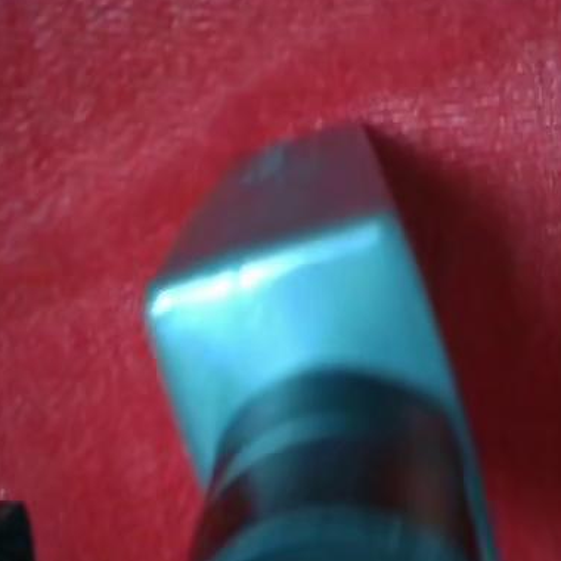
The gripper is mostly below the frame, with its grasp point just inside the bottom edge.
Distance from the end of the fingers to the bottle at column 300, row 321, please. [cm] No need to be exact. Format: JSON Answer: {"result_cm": 4}
